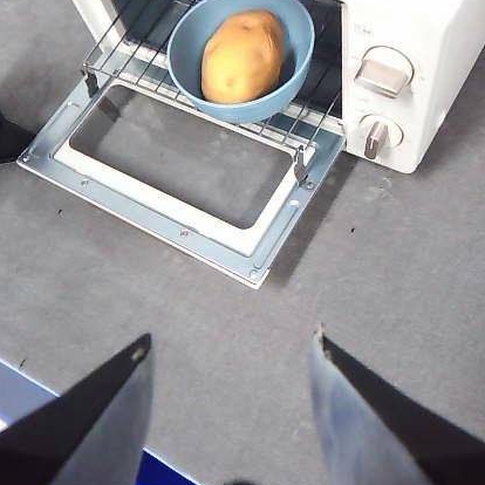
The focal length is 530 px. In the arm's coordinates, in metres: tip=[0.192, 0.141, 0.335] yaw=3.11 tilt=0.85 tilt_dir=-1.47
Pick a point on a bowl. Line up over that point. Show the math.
Bowl: at (190, 74)
Spot straight below the gripper: (289, 463)
Error right in the picture ≈ -0.069 m
Error up in the picture ≈ 0.303 m
Picture right, in the arm's axes = (cos(yaw), sin(yaw)) = (cos(3.11), sin(3.11)) = (-1.000, 0.032)
Picture up, in the arm's axes = (-sin(yaw), cos(yaw)) = (-0.032, -1.000)
Move = error right × picture right + error up × picture up = -0.069 × (-1.000, 0.032) + 0.303 × (-0.032, -1.000) = (0.059, -0.305) m
New position = tip + move = (0.192, 0.141) + (0.059, -0.305) = (0.251, -0.164) m
Length of the move = √(0.059² + (-0.305)²) = 0.311 m
Lined up before the move (within 0.02 m)? 0.311 ≥ 0.02, so no
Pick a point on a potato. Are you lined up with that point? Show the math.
Potato: at (241, 54)
Spot straight below the gripper: (289, 463)
Error right in the picture ≈ -0.019 m
Error up in the picture ≈ 0.284 m
Picture right, in the arm's axes = (cos(yaw), sin(yaw)) = (cos(3.11), sin(3.11)) = (-1.000, 0.032)
Picture up, in the arm's axes = (-sin(yaw), cos(yaw)) = (-0.032, -1.000)
Move = error right × picture right + error up × picture up = -0.019 × (-1.000, 0.032) + 0.284 × (-0.032, -1.000) = (0.010, -0.285) m
New position = tip + move = (0.192, 0.141) + (0.010, -0.285) = (0.202, -0.144) m
Length of the move = √(0.010² + (-0.285)²) = 0.285 m
Lined up (within 0.02 m)? 0.285 ≥ 0.02, so no
